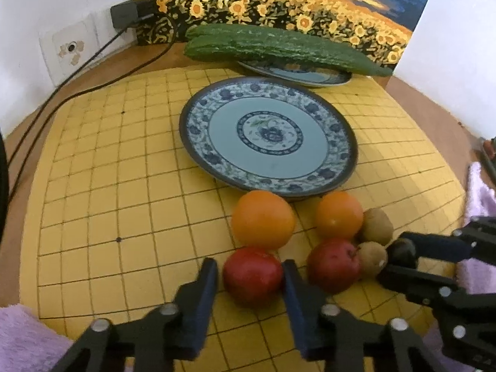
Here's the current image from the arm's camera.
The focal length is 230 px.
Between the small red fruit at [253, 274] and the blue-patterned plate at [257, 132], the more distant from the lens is the blue-patterned plate.
